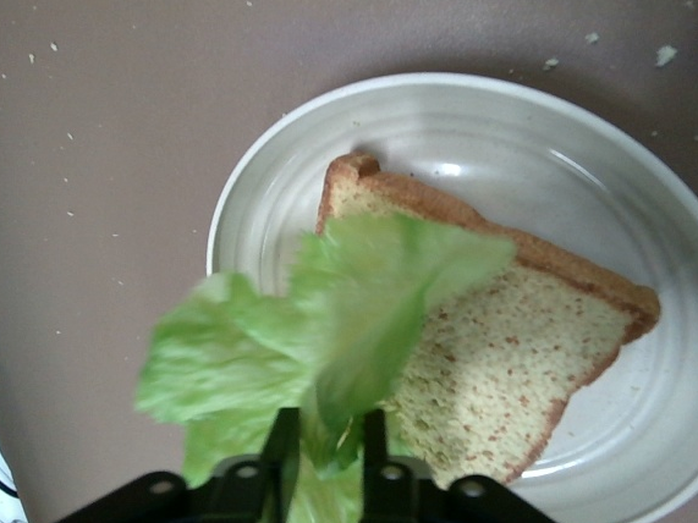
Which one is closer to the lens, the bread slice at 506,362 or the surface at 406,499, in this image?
surface at 406,499
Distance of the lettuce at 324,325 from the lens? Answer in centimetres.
15.5
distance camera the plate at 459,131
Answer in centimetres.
14.9
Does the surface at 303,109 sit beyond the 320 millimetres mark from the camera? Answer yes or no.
No
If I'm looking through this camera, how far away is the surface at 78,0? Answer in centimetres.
21.4
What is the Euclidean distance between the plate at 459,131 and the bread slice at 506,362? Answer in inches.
3.3
